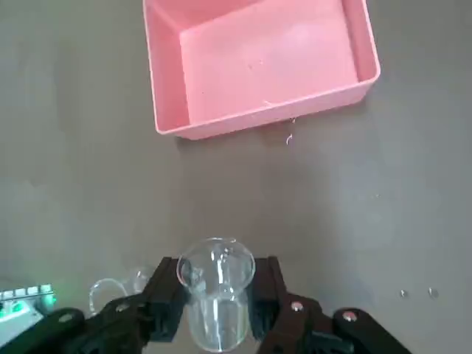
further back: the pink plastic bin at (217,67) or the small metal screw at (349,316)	the pink plastic bin
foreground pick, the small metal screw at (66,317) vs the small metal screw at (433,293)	the small metal screw at (66,317)
